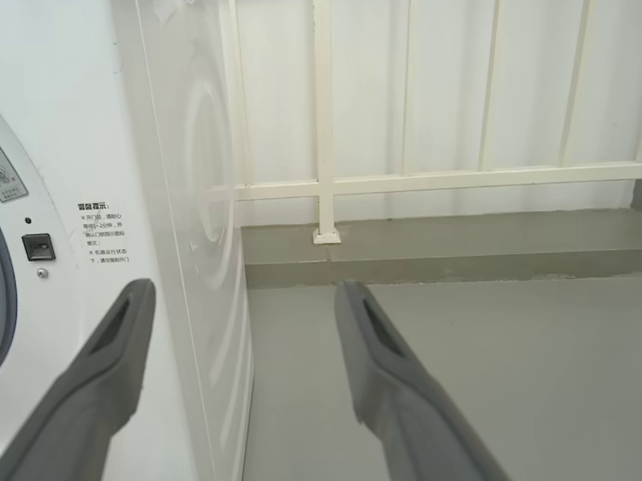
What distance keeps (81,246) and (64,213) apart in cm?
2.7

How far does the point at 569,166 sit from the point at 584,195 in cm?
17.5

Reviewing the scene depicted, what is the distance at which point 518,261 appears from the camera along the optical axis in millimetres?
1263

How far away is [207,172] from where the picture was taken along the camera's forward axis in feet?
1.634

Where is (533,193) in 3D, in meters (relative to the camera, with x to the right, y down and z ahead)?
(0.607, -0.136, 1.468)

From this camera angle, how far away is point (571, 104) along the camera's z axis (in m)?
1.251

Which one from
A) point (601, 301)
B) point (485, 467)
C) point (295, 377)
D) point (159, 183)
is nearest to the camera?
point (485, 467)

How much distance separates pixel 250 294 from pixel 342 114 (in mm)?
561

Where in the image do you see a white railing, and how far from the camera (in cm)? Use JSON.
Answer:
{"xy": [320, 71], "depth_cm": 112.5}

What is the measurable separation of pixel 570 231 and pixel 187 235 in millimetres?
1253

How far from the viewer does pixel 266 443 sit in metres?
0.748

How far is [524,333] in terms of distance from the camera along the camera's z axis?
106.6 centimetres

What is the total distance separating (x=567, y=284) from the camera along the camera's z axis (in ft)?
4.137

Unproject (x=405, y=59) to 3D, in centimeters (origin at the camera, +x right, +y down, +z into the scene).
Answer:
(20.8, -46.0, 123.6)

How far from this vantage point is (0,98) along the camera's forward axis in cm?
26.2

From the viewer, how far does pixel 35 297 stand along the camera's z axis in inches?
13.28

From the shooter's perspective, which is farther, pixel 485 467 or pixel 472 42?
pixel 472 42

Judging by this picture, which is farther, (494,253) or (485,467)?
(494,253)
